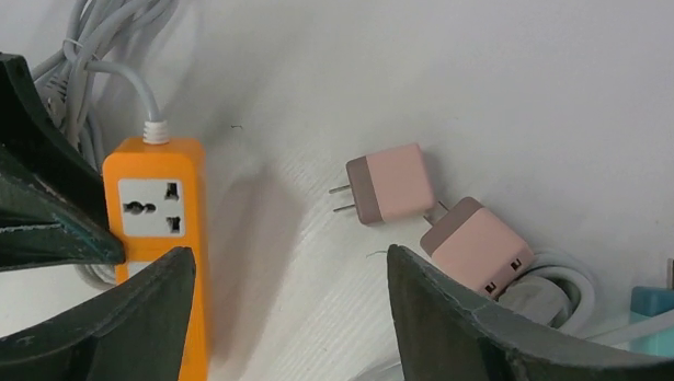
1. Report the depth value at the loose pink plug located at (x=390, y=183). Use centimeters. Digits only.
28.6
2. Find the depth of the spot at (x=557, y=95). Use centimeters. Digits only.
29.5
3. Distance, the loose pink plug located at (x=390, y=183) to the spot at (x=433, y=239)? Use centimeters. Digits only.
4.1
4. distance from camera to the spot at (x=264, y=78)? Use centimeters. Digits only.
34.2
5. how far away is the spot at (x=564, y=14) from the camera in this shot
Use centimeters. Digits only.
30.1
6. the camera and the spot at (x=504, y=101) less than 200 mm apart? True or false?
False.
